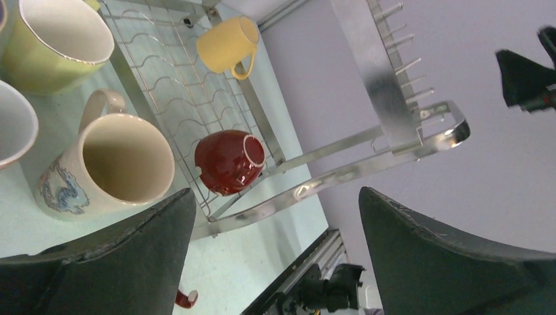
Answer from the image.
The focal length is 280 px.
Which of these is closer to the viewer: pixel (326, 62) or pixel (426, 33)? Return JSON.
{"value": "pixel (426, 33)"}
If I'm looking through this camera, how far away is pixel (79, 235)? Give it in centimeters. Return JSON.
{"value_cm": 33.5}
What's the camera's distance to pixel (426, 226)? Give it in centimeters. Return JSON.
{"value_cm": 8.9}
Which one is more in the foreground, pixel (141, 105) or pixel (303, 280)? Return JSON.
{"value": "pixel (141, 105)"}
